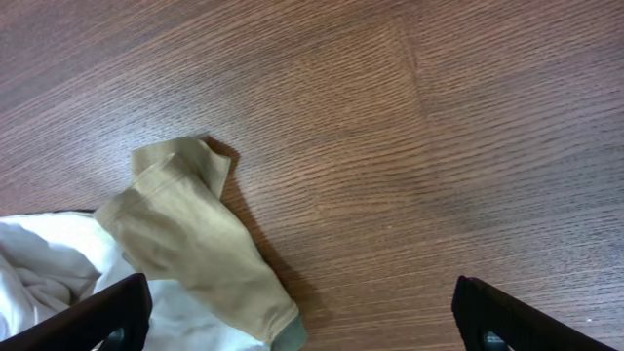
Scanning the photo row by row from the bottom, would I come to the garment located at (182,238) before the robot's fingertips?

no

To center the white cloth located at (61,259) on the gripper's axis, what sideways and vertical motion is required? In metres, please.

0.196 metres left; 0.093 metres down

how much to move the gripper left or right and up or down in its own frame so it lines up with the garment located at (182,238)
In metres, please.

0.084 metres left; 0.053 metres down

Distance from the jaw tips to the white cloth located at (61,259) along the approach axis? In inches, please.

approximately 4.9 inches

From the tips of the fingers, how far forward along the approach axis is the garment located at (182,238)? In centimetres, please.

approximately 9.9 centimetres

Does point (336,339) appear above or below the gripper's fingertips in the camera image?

below

